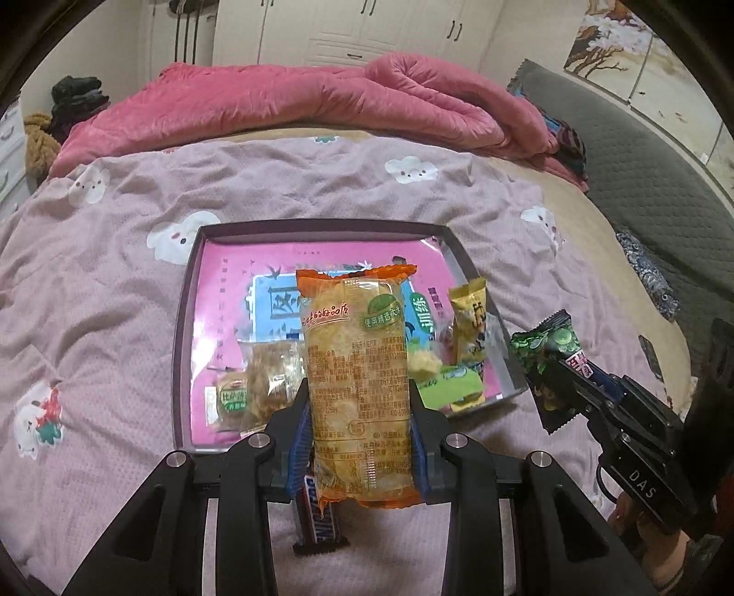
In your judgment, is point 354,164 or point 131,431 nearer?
point 131,431

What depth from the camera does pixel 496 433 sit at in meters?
0.229

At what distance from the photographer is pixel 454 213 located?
1.262 feet

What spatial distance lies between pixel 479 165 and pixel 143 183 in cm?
63.6

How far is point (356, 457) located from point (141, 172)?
1.512ft

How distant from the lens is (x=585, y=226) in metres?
0.672

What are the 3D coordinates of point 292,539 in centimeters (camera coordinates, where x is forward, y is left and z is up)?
(14.8, 4.8, -15.9)

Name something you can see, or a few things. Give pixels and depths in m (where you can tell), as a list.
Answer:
- clear biscuit bag (266, 380)
- dark chocolate bar (317, 518): 0.154 m
- yellow packet (467, 325): 0.217 m
- rolled pink quilt (320, 96): 0.506 m
- pink cloud-print sheet (101, 284)
- long orange cracker pack (358, 366): 0.097 m

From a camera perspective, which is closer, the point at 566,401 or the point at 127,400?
the point at 566,401

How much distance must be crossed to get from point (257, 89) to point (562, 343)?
72.5 cm

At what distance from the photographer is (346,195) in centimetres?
35.4

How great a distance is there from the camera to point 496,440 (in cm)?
22.5

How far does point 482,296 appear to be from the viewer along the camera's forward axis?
219 millimetres

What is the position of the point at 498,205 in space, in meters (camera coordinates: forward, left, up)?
(0.445, -0.250, 0.197)

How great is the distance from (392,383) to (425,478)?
1.41 inches

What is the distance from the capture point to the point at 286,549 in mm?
143

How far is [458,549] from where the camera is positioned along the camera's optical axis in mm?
41

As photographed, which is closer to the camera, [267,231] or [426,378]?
[426,378]
